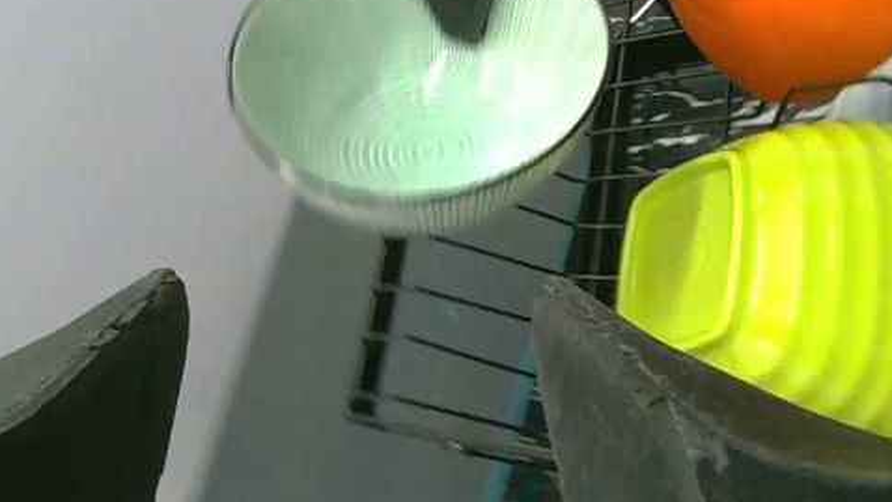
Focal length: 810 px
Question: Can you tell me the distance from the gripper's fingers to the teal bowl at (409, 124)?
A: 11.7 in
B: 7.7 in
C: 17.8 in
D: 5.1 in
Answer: D

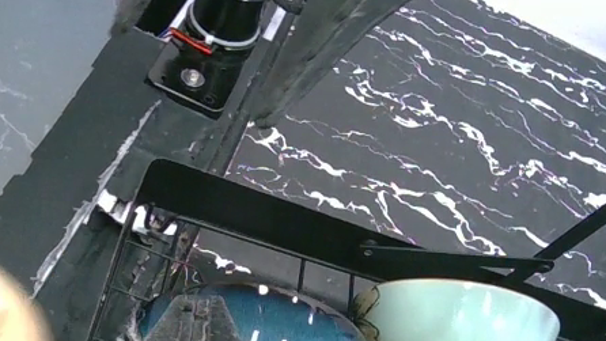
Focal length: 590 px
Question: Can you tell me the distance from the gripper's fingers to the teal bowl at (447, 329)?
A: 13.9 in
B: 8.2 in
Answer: B

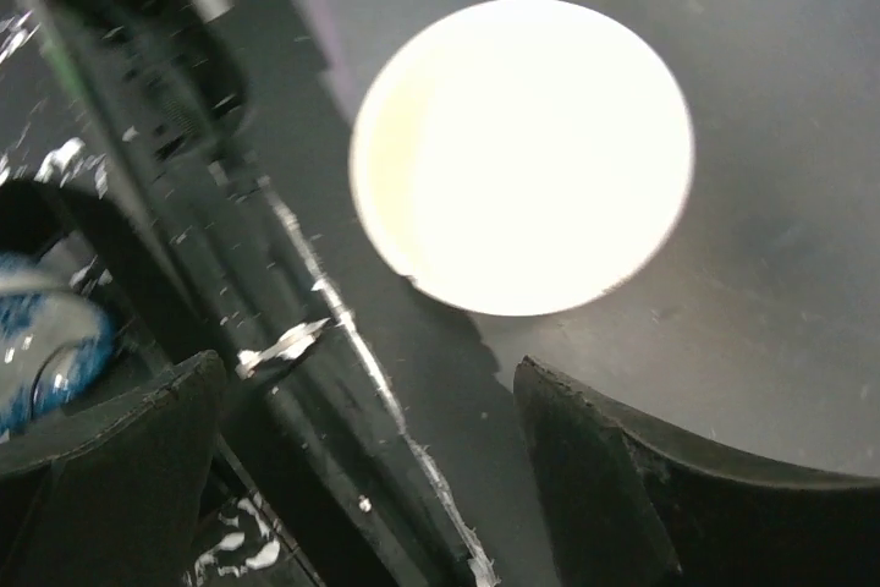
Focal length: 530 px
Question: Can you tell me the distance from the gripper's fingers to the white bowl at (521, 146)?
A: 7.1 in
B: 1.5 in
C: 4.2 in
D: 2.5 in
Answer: C

